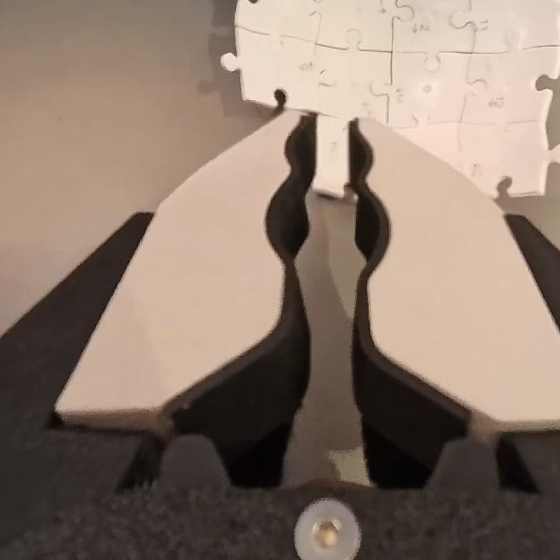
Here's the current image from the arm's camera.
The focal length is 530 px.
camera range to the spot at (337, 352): 0.165 meters
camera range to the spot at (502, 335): 0.073 meters
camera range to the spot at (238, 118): 0.178 meters
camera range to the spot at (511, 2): 0.149 meters
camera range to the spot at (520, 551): 0.053 meters
